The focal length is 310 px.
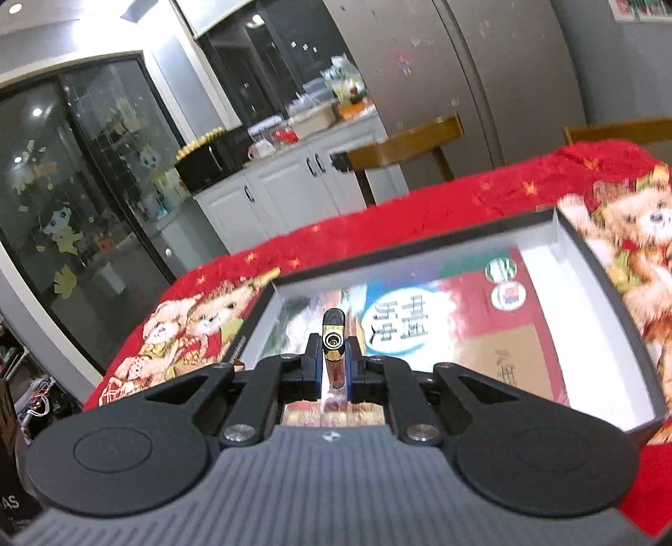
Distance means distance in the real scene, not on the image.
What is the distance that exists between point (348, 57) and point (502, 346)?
1.913 metres

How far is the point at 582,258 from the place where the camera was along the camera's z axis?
19.0 centimetres

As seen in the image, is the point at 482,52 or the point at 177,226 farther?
the point at 177,226

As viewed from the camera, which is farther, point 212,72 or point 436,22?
point 212,72

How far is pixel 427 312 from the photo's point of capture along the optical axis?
0.854 feet

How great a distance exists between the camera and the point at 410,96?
1.095m

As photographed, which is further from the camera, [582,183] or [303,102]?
[303,102]

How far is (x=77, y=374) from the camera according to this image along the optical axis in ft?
3.406

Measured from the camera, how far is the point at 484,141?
3.672 feet

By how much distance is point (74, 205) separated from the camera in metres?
1.271

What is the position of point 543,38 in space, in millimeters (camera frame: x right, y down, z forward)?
(851, -924, 785)

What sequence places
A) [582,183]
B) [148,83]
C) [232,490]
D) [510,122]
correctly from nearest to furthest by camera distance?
[232,490], [582,183], [510,122], [148,83]

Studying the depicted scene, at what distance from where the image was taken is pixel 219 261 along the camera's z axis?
0.632 m

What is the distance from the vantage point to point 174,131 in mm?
2058

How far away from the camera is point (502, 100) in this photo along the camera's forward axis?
99.9cm

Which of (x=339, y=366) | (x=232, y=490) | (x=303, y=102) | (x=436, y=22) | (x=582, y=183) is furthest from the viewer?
(x=303, y=102)

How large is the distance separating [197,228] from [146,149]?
713mm

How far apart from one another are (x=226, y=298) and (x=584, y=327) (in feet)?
1.532

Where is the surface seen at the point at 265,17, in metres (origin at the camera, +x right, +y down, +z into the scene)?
(-0.466, -1.719, 1.614)

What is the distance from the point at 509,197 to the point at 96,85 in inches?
93.39

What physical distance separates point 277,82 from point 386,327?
2.168 metres

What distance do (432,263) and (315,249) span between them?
222 millimetres

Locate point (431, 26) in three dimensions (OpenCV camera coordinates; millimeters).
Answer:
(382, -927, 898)
